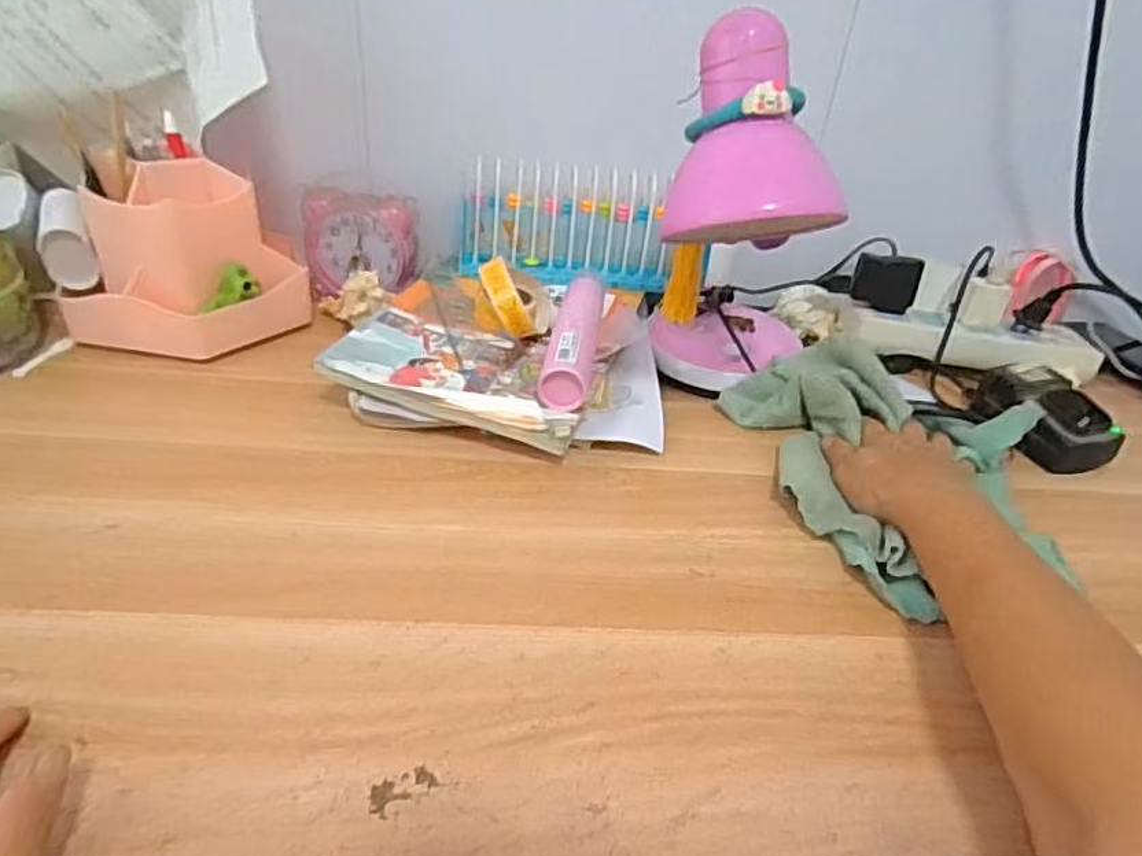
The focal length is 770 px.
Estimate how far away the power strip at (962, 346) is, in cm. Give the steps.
Edge pixels: (848, 328), (1103, 358)
Physical span ~ 23.2 cm
Span in the image = sqrt((1103 - 848)**2 + (358 - 328)**2) = 257 px
Distance = focal length * physical span / span in the image = 770 * 23.2 / 257 = 69.5 cm
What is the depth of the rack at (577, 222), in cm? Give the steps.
Edge pixels: (461, 223), (670, 248)
Physical span ~ 18.5 cm
Span in the image = sqrt((670 - 461)**2 + (248 - 223)**2) = 210 px
Distance = focal length * physical span / span in the image = 770 * 18.5 / 210 = 67.8 cm
